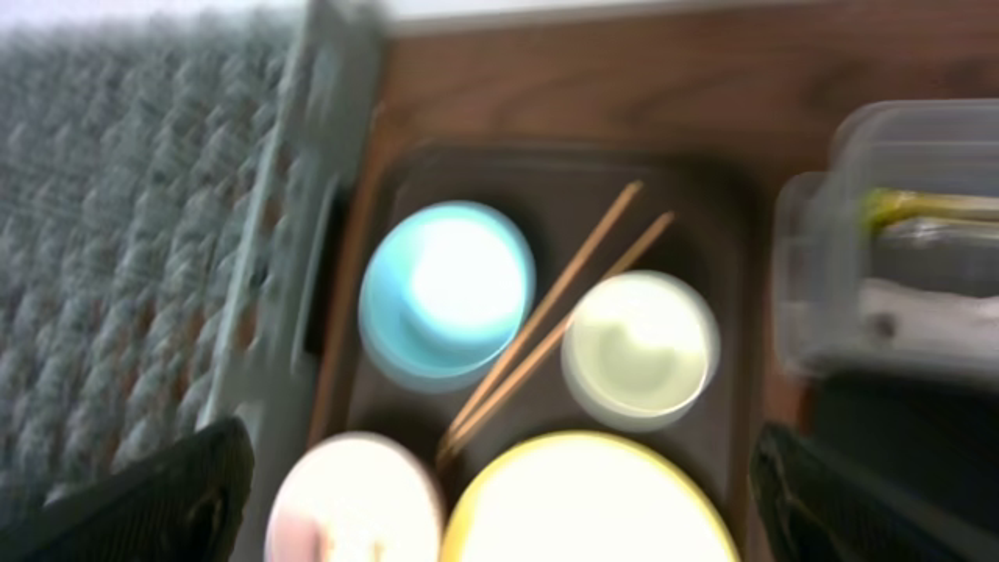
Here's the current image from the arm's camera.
What's the distance from the claw tips to the brown tray at pixel (553,188)? Tell me briefly.
Distance is 32.7 centimeters.
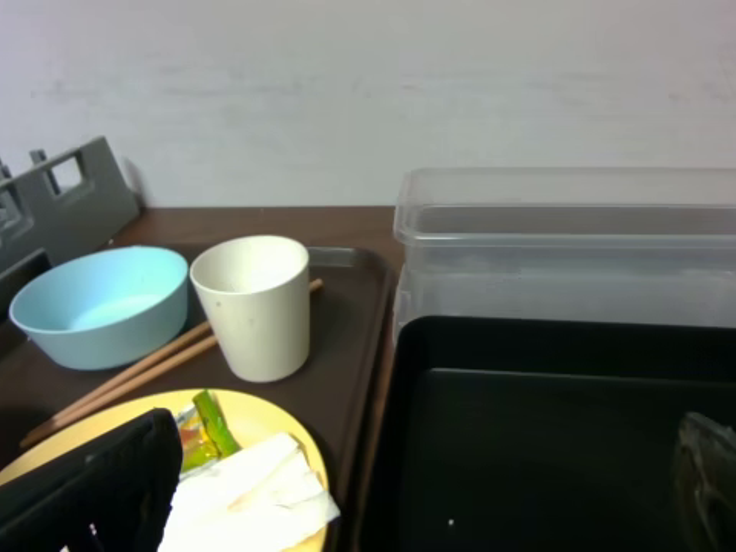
What's the distance from the claw tips to the plate at pixel (258,419)? Tell me briefly.
Distance is 24.3 centimeters.
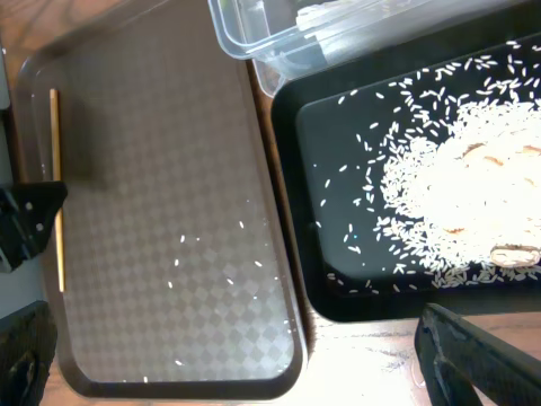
What's the distance from the claw tips to the black tray at pixel (316,128)? Tell me briefly.
Distance is 25.0 centimeters.
